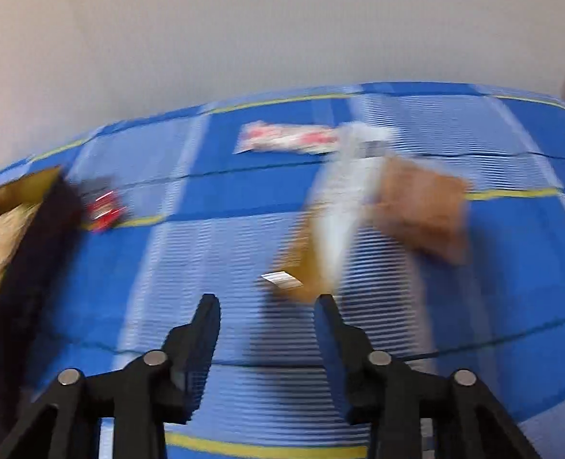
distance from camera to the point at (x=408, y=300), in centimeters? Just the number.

14.9

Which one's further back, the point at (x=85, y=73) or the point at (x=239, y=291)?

point at (x=85, y=73)

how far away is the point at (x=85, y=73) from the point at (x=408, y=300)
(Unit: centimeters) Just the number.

46.8

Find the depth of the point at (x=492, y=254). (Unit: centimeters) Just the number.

15.4

